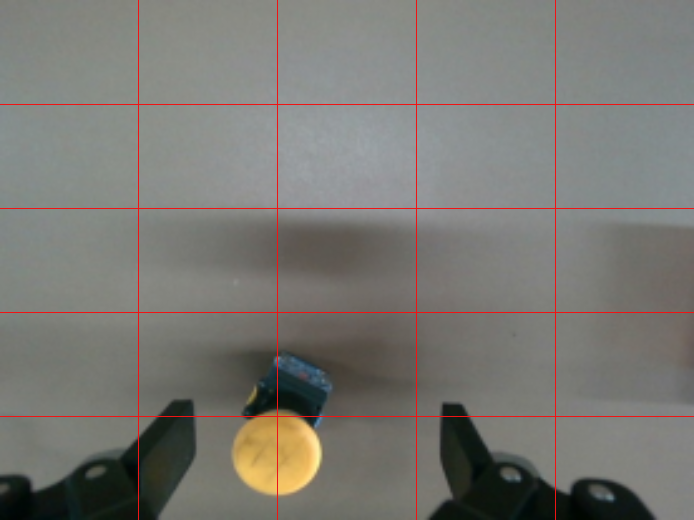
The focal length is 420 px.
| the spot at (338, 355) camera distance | 0.256 m |
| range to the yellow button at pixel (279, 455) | 0.181 m |
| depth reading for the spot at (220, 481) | 0.267 m |
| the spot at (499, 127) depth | 0.238 m |
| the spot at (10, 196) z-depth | 0.238 m |
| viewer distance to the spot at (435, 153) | 0.239 m |
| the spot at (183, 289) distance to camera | 0.248 m |
